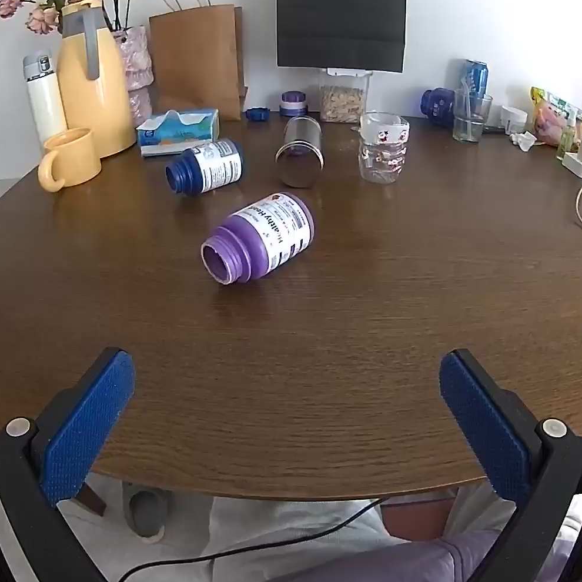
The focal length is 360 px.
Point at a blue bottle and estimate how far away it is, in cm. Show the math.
Location: (206, 167)
Opposite edges: (167, 181), (241, 155)
Size in pixels = sqrt((241 - 167)^2 + (181 - 155)^2) = 78 px
True size ≈ 10.2 cm
Distance from the camera = focal length * true size / size in pixels = 360 * 10.2 / 78 = 47.1 cm
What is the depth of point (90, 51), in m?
0.466
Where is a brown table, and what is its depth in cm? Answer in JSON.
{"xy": [347, 342], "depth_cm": 28.1}
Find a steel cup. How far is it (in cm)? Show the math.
Location: (300, 152)
Opposite edges: (275, 154), (321, 150)
Size in pixels = sqrt((321 - 275)^2 + (154 - 150)^2) = 46 px
True size ≈ 6.0 cm
Distance from the camera = focal length * true size / size in pixels = 360 * 6.0 / 46 = 47.0 cm
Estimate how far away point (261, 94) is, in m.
0.798
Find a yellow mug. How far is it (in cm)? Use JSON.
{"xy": [71, 160], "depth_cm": 49.7}
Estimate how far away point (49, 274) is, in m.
0.345
